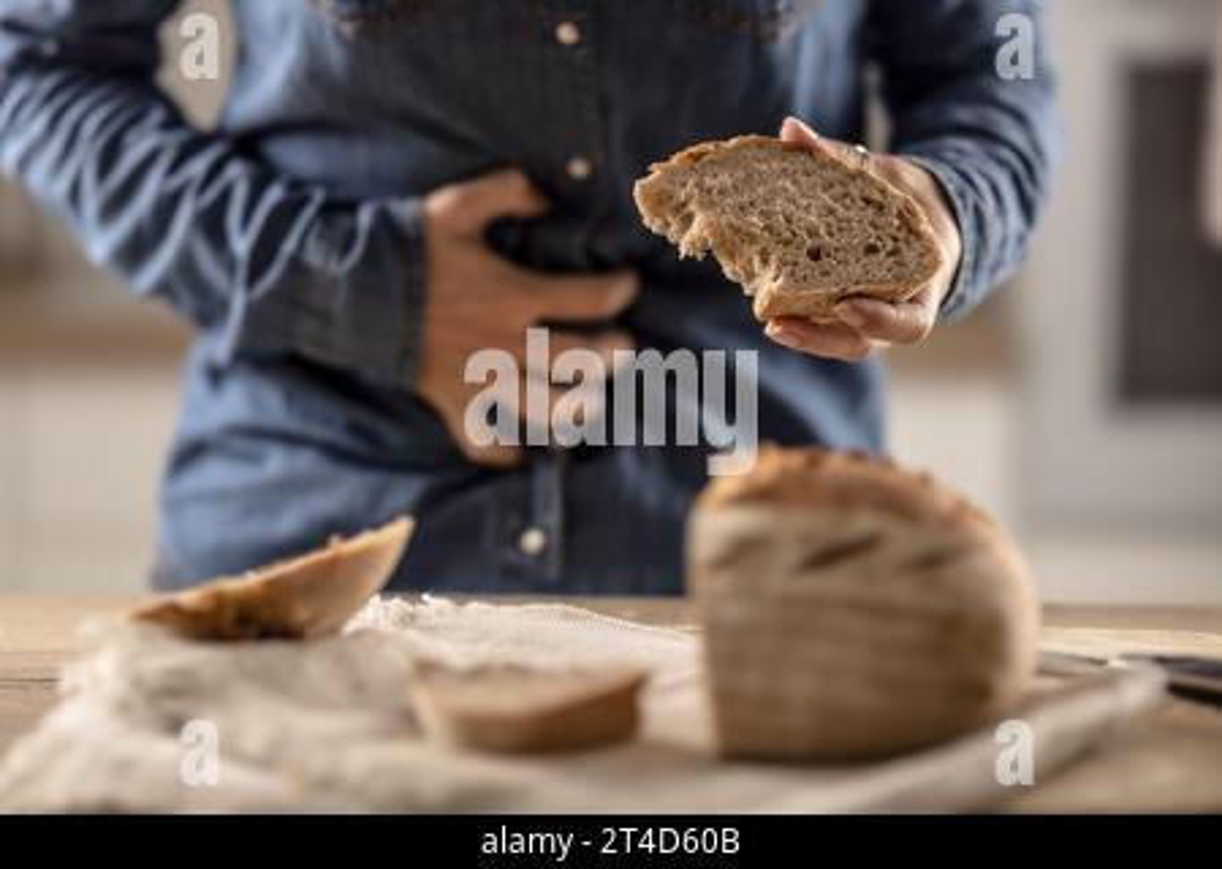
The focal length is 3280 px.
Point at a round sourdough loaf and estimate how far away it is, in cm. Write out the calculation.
Pixel: (854, 609)
Edge pixels: (688, 558), (1033, 661)
Size in pixels = √((1033 − 688)² + (661 − 558)²) = 360 px
Physical size ≈ 15.0 cm
Distance from the camera = focal length × physical size ÷ size in pixels = 3280 × 15.0 ÷ 360 = 136.7 cm
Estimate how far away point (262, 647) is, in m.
1.502
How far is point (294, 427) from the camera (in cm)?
201.6
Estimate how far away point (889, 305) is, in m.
1.694
